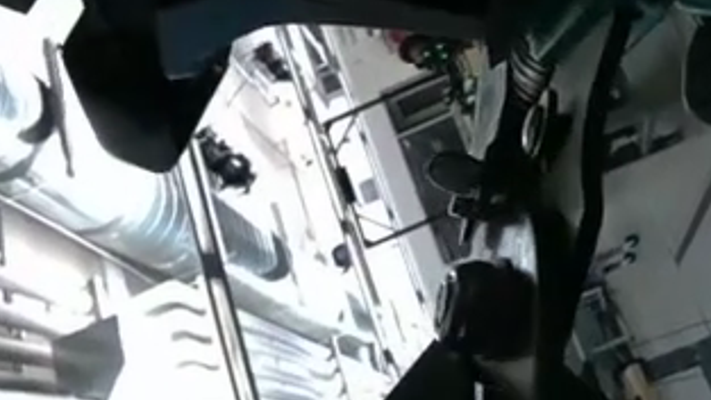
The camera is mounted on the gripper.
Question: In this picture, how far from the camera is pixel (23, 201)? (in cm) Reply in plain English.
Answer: The depth of pixel (23, 201) is 234.8cm.

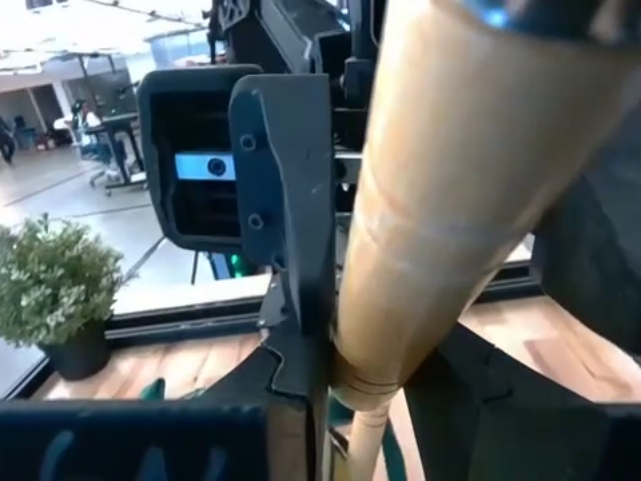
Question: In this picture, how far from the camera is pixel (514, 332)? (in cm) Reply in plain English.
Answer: The depth of pixel (514, 332) is 52.0cm.

